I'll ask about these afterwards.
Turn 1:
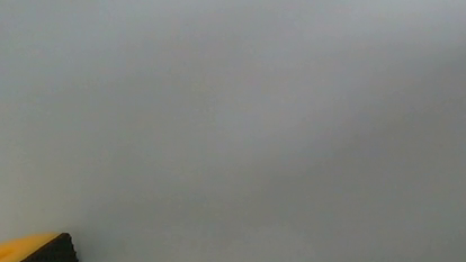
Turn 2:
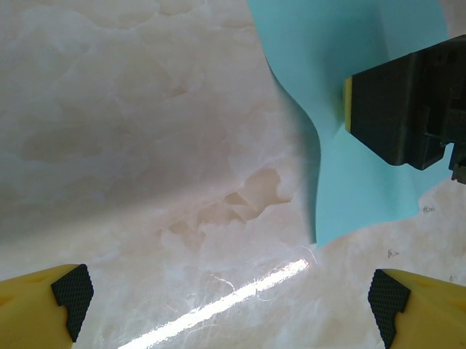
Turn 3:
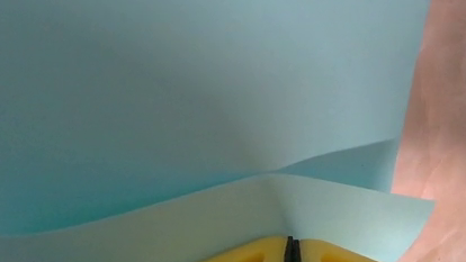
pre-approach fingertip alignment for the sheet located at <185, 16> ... 1.7 cm to the left, 5.3 cm up.
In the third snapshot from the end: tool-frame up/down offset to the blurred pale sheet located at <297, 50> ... 4.1 cm up.
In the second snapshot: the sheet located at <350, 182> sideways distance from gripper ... 8.7 cm to the right.
